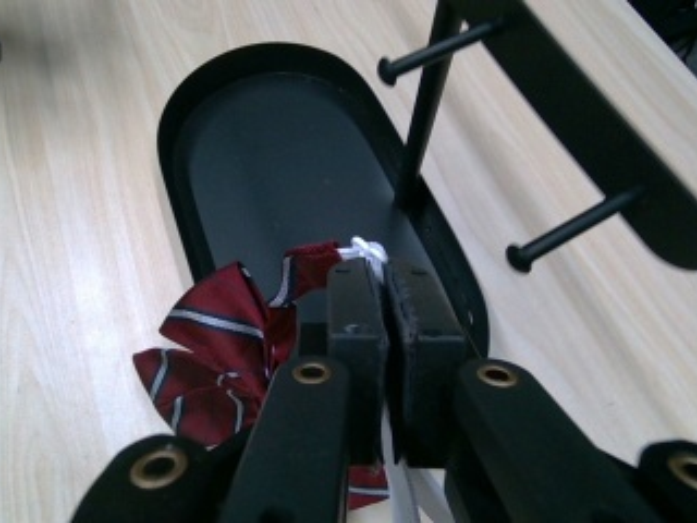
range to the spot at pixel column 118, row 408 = 10.7 in.
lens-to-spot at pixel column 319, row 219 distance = 12.7 in.
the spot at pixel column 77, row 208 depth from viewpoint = 12.7 in.
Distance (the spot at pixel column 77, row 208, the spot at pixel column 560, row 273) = 13.1 in.
